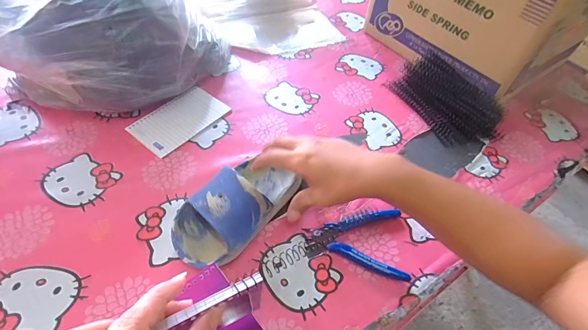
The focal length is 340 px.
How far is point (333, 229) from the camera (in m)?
0.379
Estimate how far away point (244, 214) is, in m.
0.353
